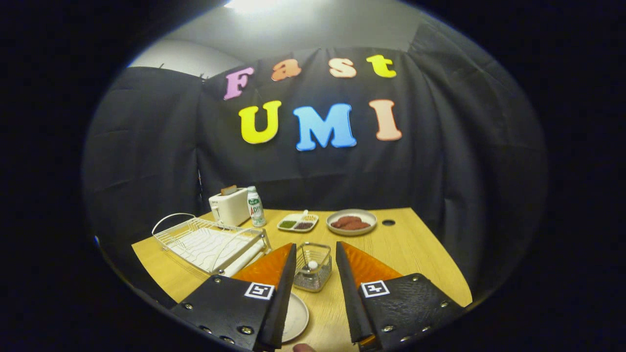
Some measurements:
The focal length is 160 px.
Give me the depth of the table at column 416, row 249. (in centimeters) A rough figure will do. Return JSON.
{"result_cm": 35}

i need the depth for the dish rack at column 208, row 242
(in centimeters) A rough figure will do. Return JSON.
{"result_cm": 45}

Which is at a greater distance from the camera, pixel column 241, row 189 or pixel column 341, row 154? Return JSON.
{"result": "pixel column 341, row 154"}

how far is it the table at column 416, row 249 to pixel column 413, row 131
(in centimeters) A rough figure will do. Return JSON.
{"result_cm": 73}

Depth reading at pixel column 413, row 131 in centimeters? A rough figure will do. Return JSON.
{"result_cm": 75}

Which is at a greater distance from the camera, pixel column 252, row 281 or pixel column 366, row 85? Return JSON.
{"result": "pixel column 366, row 85"}

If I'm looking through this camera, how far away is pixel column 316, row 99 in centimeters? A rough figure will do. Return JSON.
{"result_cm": 81}

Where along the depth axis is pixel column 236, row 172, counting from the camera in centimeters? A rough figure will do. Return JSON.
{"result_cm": 93}

